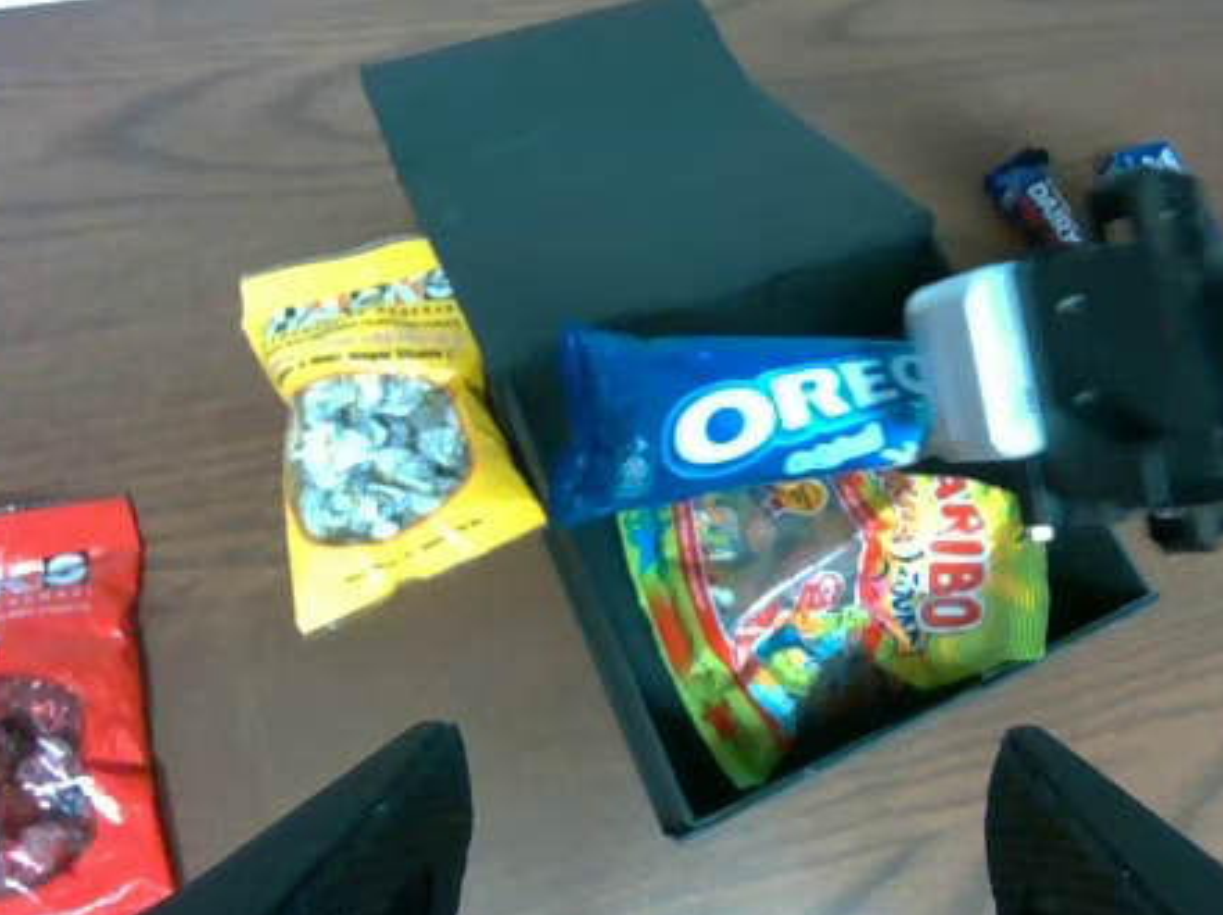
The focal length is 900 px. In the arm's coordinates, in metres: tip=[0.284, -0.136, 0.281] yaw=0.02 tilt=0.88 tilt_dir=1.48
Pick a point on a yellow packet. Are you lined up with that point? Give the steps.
Yellow packet: at (411, 497)
Where the gripper would land if it went straight down: (620, 827)
Gap right in the image ≈ -0.093 m
Gap up in the image ≈ 0.124 m
Image right, in the arm's axes = (cos(yaw), sin(yaw)) = (cos(0.02), sin(0.02)) = (1.000, 0.020)
Image up, in the arm's axes = (-sin(yaw), cos(yaw)) = (-0.020, 1.000)
Move = gap right * image right + gap up * image up = -0.093 * (1.000, 0.020) + 0.124 * (-0.020, 1.000) = (-0.095, 0.122) m
New position = tip + move = (0.284, -0.136) + (-0.095, 0.122) = (0.189, -0.014) m
Length of the move = sqrt((-0.095)^2 + 0.122^2) = 0.155 m
Lined up (within 0.02 m)? 0.155 >= 0.02, so no
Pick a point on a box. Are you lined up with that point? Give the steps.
Box: at (633, 198)
Where the gripper would land if it went straight down: (620, 827)
Gap right in the image ≈ -0.009 m
Gap up in the image ≈ 0.271 m
Image right, in the arm's axes = (cos(yaw), sin(yaw)) = (cos(0.02), sin(0.02)) = (1.000, 0.020)
Image up, in the arm's axes = (-sin(yaw), cos(yaw)) = (-0.020, 1.000)
Move = gap right * image right + gap up * image up = -0.009 * (1.000, 0.020) + 0.271 * (-0.020, 1.000) = (-0.014, 0.271) m
New position = tip + move = (0.284, -0.136) + (-0.014, 0.271) = (0.270, 0.135) m
Length of the move = sqrt((-0.014)^2 + 0.271^2) = 0.271 m
Lined up (within 0.02 m)? 0.271 >= 0.02, so no
